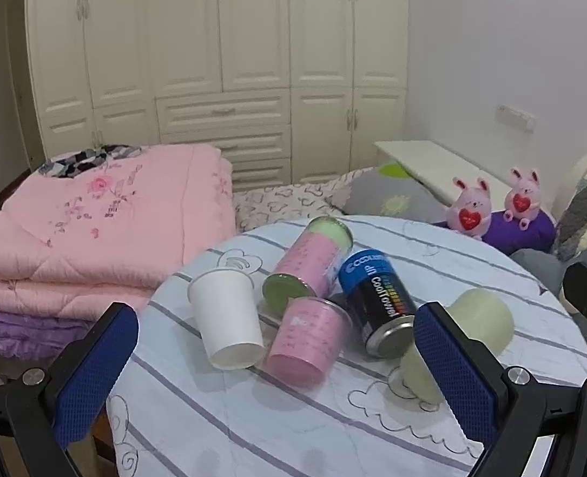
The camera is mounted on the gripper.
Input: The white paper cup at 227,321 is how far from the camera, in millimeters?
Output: 293 millimeters
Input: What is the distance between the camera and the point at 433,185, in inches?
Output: 50.3 inches
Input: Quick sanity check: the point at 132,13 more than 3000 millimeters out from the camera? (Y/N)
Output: N
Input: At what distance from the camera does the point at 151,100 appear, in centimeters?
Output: 165.1 centimeters
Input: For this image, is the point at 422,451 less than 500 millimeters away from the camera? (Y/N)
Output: Y
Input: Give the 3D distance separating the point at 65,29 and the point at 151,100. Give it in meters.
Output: 0.723 meters
